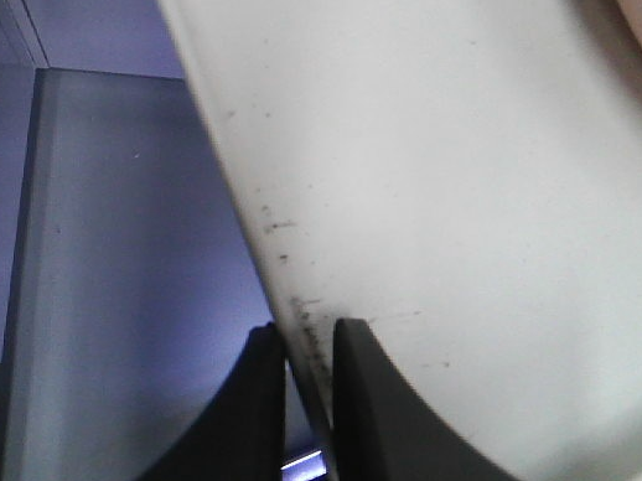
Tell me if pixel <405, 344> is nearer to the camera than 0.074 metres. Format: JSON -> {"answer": false}
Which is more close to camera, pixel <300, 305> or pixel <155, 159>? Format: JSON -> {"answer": "pixel <300, 305>"}
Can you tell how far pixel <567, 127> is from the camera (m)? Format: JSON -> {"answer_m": 0.150}
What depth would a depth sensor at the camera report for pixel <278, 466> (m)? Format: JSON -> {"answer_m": 0.093}
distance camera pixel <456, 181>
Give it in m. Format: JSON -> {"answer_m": 0.141}
